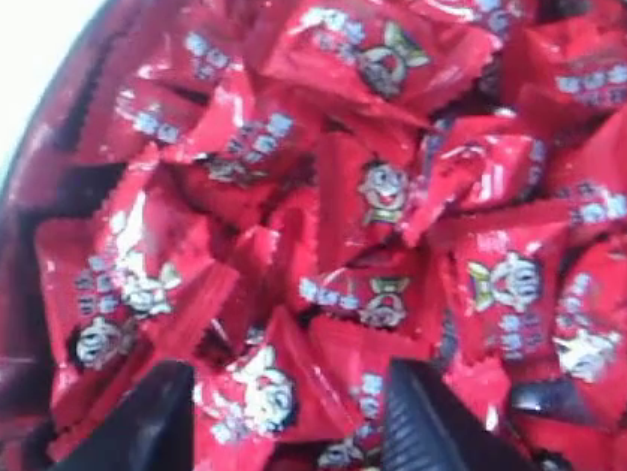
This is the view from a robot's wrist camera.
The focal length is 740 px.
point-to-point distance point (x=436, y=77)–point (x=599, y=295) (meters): 0.055
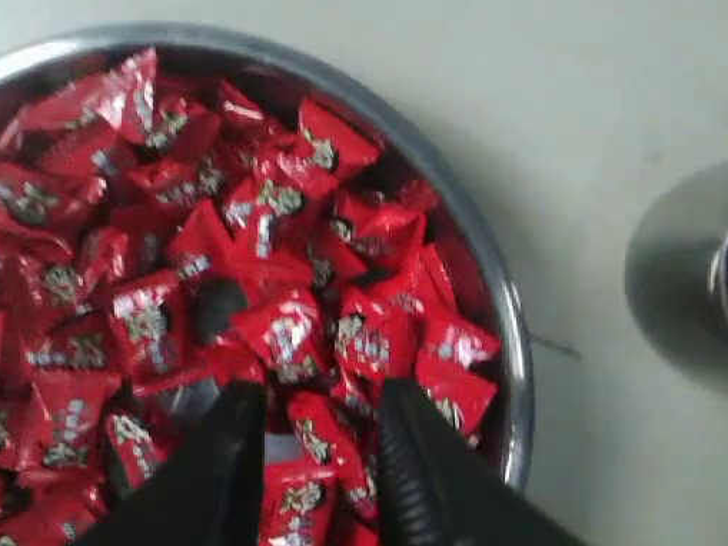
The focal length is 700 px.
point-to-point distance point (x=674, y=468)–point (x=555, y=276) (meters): 0.072
